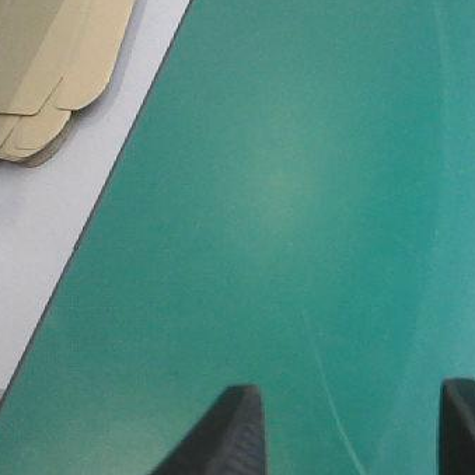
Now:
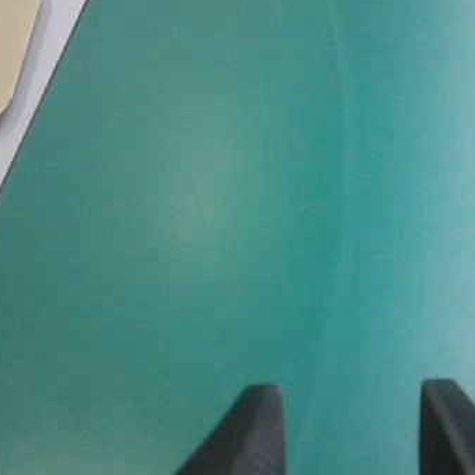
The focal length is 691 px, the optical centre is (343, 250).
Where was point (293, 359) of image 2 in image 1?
[385, 338]
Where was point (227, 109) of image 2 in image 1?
[329, 97]
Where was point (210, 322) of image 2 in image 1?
[306, 299]
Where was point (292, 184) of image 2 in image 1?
[389, 170]
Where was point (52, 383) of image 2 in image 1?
[158, 348]
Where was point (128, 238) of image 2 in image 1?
[231, 217]
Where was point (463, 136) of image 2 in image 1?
out of view
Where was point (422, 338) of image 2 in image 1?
out of view
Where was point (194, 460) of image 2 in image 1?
on the gripper
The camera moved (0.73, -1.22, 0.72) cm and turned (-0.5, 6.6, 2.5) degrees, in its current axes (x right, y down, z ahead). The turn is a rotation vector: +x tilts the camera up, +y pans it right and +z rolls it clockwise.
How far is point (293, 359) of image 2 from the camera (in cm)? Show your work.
Match in image 1: (385, 338)
Lens distortion: small
With the camera's turn undone = (385, 338) rotated by (0.5, -6.6, -2.5) degrees = (309, 332)
Disparity in y = 332 − 359 = -27 px
Pixels from centre = 332 − 250 = 82 px
Depth = (focal length × move down − pixels from centre × move ahead) / disparity = (691 × (-1.22) − 82 × 0.72) / (-27) = (-843.02 − 59.04) / (-27) = -902.06 / (-27) = 33.4 cm
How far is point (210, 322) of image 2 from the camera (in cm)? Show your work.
Match in image 1: (306, 299)
Lens distortion: small
With the camera's turn undone = (306, 299) rotated by (0.5, -6.6, -2.5) degrees = (227, 297)
Disparity in y = 297 − 322 = -25 px
Pixels from centre = 297 − 250 = 47 px
Depth = (focal length × move down − pixels from centre × move ahead) / disparity = (691 × (-1.22) − 47 × 0.72) / (-25) = (-843.02 − 33.84) / (-25) = -876.86 / (-25) = 35.1 cm
